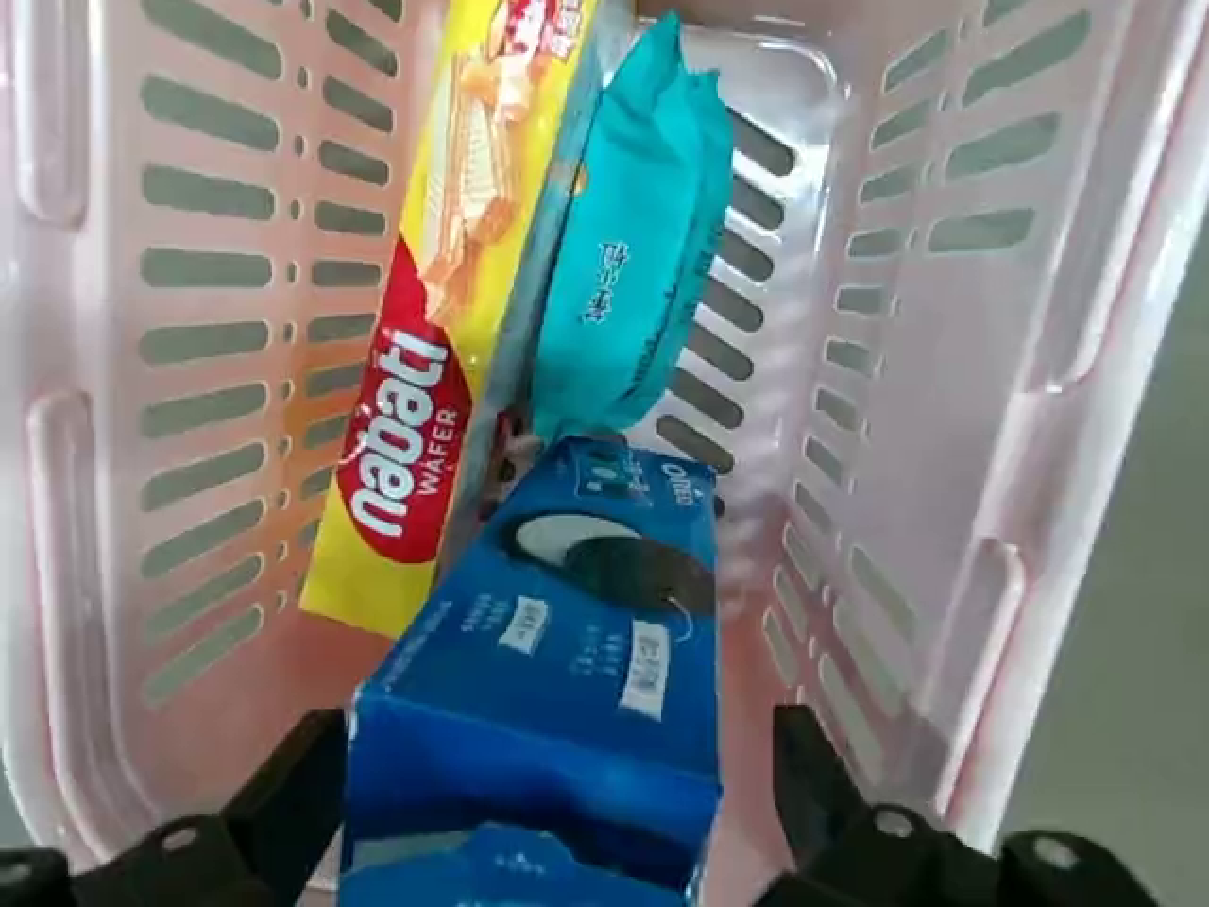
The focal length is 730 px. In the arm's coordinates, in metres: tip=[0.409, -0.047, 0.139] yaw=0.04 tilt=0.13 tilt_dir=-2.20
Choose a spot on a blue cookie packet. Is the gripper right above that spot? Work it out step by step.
Blue cookie packet: at (550, 718)
Going straight down, the gripper lands at: (567, 713)
Error right in the image ~ 0.003 m
Error up in the image ~ 0.021 m
Image right, in the arm's axes = (cos(yaw), sin(yaw)) = (cos(0.04), sin(0.04)) = (0.999, 0.040)
Image up, in the arm's axes = (-sin(yaw), cos(yaw)) = (-0.040, 0.999)
Move = error right * image right + error up * image up = 0.003 * (0.999, 0.040) + 0.021 * (-0.040, 0.999) = (0.002, 0.021) m
Goal = tip + move = (0.409, -0.047) + (0.002, 0.021) = (0.411, -0.026) m
Distance to move = sqrt(0.002**2 + 0.021**2) = 0.021 m
Lined up (within 0.02 m)? 0.021 >= 0.02, so no
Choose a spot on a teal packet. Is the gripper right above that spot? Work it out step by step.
Teal packet: at (633, 263)
Going straight down, the gripper lands at: (567, 713)
Error right in the image ~ 0.011 m
Error up in the image ~ 0.096 m
Image right, in the arm's axes = (cos(yaw), sin(yaw)) = (cos(0.04), sin(0.04)) = (0.999, 0.040)
Image up, in the arm's axes = (-sin(yaw), cos(yaw)) = (-0.040, 0.999)
Move = error right * image right + error up * image up = 0.011 * (0.999, 0.040) + 0.096 * (-0.040, 0.999) = (0.007, 0.096) m
Goal = tip + move = (0.409, -0.047) + (0.007, 0.096) = (0.416, 0.049) m
Distance to move = sqrt(0.007**2 + 0.096**2) = 0.096 m
Lined up (within 0.02 m)? 0.096 >= 0.02, so no
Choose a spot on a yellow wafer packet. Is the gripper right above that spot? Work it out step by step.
Yellow wafer packet: at (444, 359)
Going straight down, the gripper lands at: (567, 713)
Error right in the image ~ -0.034 m
Error up in the image ~ 0.071 m
Image right, in the arm's axes = (cos(yaw), sin(yaw)) = (cos(0.04), sin(0.04)) = (0.999, 0.040)
Image up, in the arm's axes = (-sin(yaw), cos(yaw)) = (-0.040, 0.999)
Move = error right * image right + error up * image up = -0.034 * (0.999, 0.040) + 0.071 * (-0.040, 0.999) = (-0.037, 0.070) m
Goal = tip + move = (0.409, -0.047) + (-0.037, 0.070) = (0.372, 0.023) m
Distance to move = sqrt((-0.037)**2 + 0.070**2) = 0.079 m
Lined up (within 0.02 m)? 0.079 >= 0.02, so no
